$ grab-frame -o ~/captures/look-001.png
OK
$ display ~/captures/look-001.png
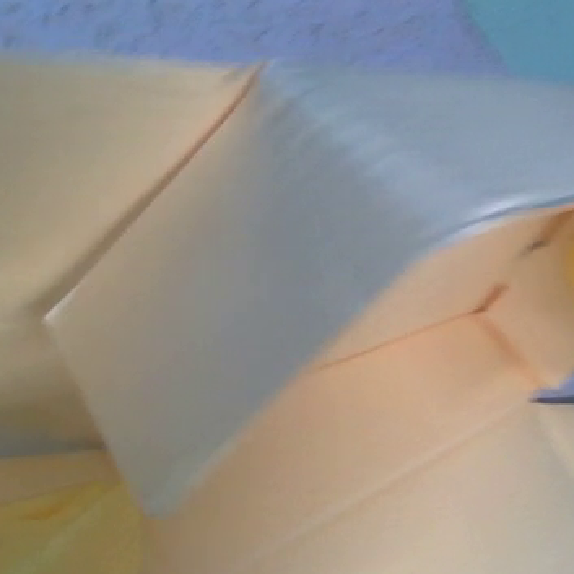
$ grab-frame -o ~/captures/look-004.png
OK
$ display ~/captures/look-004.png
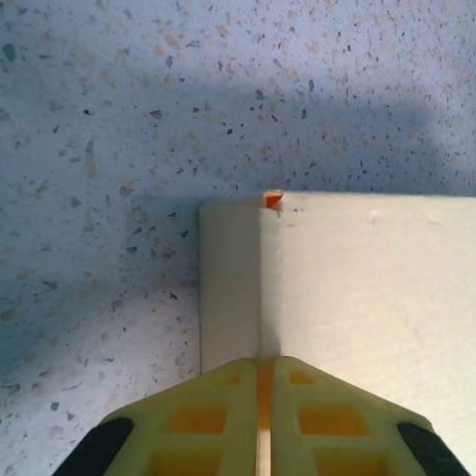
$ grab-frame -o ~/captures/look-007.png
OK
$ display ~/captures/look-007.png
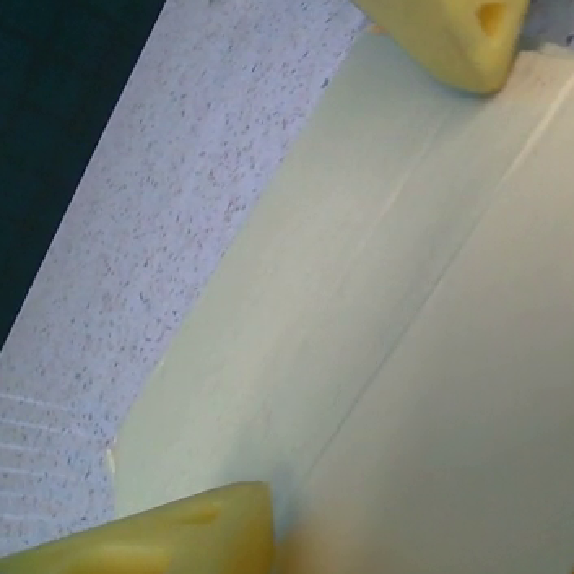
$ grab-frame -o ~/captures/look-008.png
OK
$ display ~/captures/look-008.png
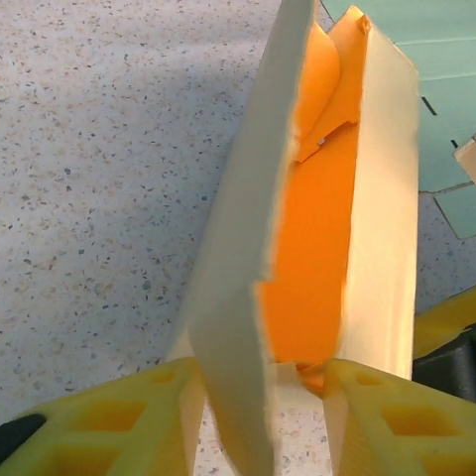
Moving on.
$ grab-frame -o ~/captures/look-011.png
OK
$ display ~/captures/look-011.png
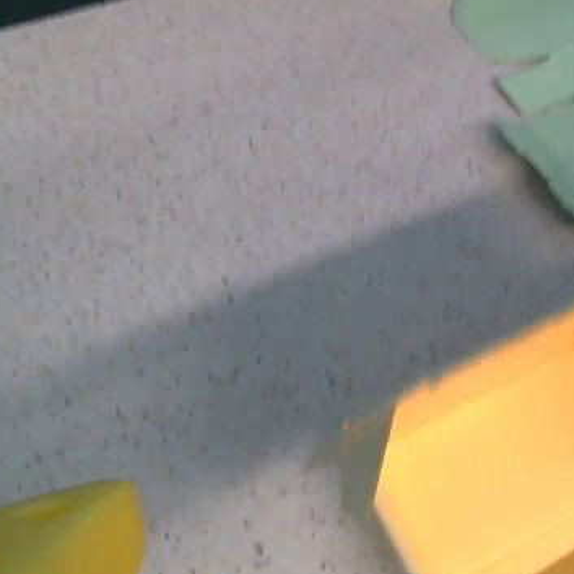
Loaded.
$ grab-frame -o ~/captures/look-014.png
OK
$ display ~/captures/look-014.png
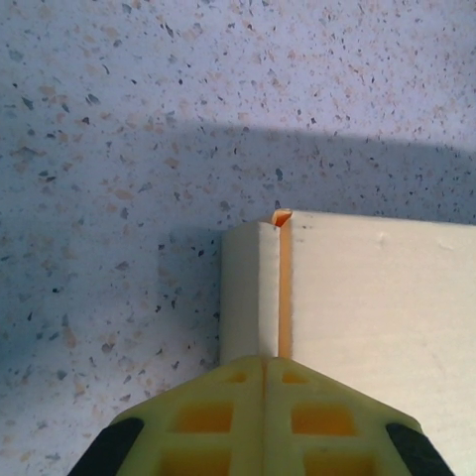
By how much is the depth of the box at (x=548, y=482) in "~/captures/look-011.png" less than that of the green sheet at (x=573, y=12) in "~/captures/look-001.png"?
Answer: 3 inches
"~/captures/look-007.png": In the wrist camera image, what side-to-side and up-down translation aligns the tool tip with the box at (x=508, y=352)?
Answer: right by 1 inch, up by 1 inch
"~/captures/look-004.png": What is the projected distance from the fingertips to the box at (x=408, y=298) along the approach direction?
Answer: approx. 1 inch
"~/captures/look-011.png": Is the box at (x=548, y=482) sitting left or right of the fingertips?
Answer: right
